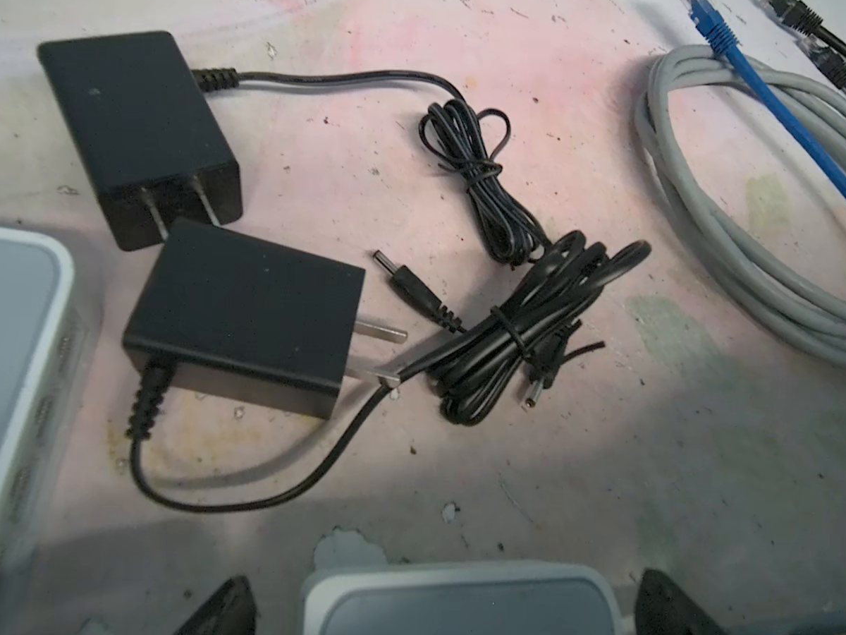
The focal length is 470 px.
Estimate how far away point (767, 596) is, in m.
0.156
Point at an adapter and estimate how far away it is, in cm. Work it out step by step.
Location: (161, 166)
Endpoints: (81, 155), (206, 103)
Apparent span = √((206 − 81)² + (155 − 103)²) = 135 px
Physical span ≈ 3.4 cm
Depth = focal length × physical span / apparent span = 470 × 3.4 / 135 = 11.8 cm
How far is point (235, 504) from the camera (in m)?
0.118
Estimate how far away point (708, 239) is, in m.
0.211
